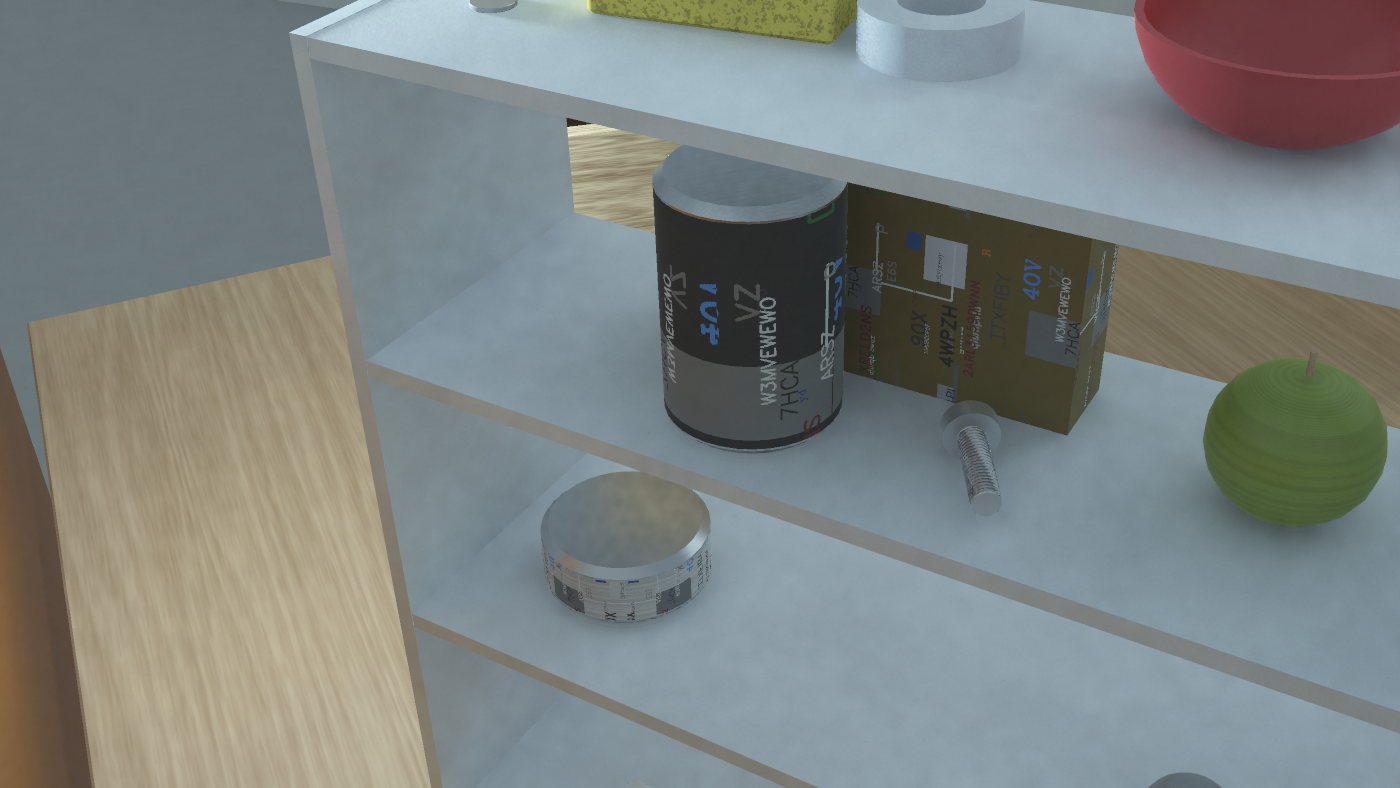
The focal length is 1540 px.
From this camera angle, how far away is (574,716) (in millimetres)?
909

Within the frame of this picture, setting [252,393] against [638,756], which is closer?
[638,756]

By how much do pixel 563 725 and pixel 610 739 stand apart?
3.1cm

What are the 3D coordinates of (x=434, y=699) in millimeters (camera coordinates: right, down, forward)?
(-139, 160, 805)

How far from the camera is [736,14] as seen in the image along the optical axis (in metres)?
0.58

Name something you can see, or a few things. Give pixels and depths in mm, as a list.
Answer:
- bolt [974, 450]: 585 mm

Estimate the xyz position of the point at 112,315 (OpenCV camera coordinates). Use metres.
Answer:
(-0.508, -0.068, 1.331)

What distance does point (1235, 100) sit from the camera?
46.3 cm

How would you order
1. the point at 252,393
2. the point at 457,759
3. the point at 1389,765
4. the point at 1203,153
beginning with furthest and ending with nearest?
1. the point at 252,393
2. the point at 457,759
3. the point at 1389,765
4. the point at 1203,153

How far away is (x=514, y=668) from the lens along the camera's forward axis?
742 millimetres

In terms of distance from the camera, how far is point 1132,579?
0.55 metres

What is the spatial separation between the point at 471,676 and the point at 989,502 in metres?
0.37

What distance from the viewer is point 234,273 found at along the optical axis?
3.12m

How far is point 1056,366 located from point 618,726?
1.335 ft

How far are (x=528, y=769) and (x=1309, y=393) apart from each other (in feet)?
1.66

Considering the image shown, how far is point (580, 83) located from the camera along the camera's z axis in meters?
0.55

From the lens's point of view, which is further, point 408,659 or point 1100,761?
point 408,659

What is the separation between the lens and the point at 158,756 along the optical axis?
90.5 centimetres
